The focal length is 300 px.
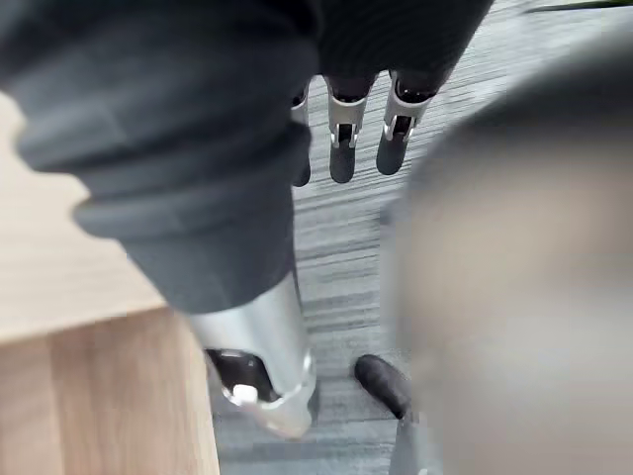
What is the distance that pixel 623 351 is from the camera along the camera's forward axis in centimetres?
7.8

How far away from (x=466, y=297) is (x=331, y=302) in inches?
20.08

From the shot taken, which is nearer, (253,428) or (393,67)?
(393,67)

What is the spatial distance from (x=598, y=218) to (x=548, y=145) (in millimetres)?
41

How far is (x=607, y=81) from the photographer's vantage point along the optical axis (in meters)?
0.118

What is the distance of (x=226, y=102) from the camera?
4.1 cm

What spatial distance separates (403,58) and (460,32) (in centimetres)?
1.4

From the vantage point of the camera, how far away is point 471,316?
0.126 metres

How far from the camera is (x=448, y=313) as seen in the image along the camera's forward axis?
138 mm

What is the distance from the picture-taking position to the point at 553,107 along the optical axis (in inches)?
5.04

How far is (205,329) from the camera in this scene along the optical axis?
0.061 meters

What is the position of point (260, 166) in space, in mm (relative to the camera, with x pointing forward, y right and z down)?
(49, -8, -13)

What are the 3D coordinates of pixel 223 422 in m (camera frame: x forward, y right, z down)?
(0.685, -0.191, 0.393)

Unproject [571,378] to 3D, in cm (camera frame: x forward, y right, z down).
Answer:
(12.3, 10.9, 5.3)

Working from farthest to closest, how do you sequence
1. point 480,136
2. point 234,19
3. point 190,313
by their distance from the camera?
point 480,136, point 190,313, point 234,19

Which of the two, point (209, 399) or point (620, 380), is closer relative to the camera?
point (620, 380)

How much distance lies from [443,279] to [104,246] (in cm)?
45.7

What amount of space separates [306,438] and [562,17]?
38.31 inches

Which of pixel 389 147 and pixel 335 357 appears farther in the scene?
pixel 335 357

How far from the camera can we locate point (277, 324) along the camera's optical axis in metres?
0.064

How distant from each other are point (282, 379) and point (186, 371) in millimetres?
667

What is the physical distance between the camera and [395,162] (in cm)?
18.0

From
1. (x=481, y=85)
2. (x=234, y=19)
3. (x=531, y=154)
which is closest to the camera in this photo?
(x=234, y=19)
